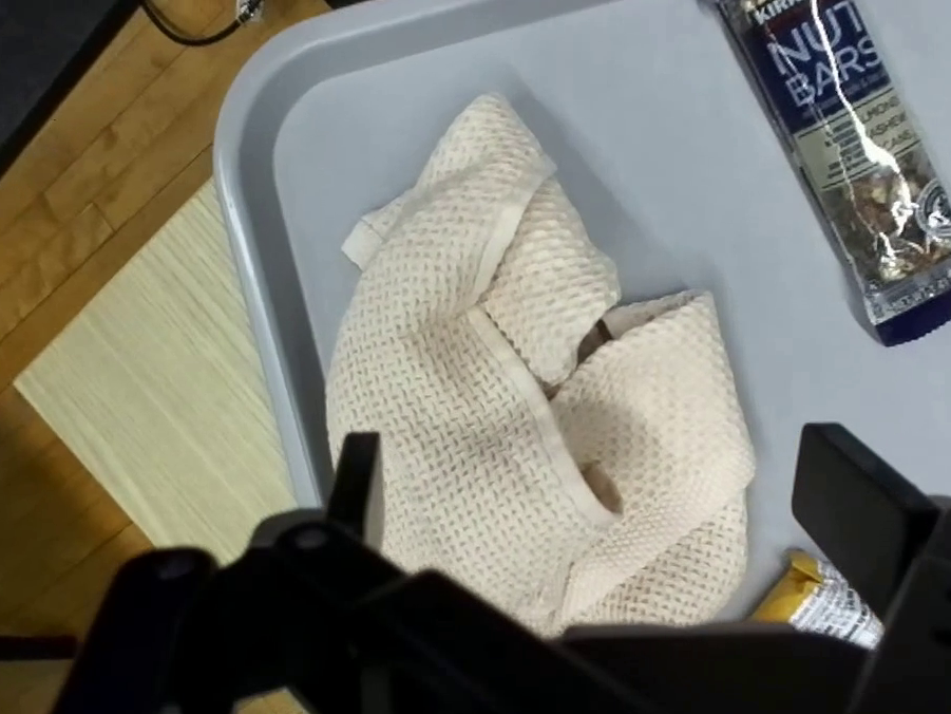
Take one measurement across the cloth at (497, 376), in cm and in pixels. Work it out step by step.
Real span ≈ 21.5 cm
Edges: (348, 237), (732, 597)
Span in pixels = sqrt((732 - 348)^2 + (597 - 237)^2) = 526 px
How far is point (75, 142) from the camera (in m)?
1.133
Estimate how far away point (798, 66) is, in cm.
26.5
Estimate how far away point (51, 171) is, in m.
1.150
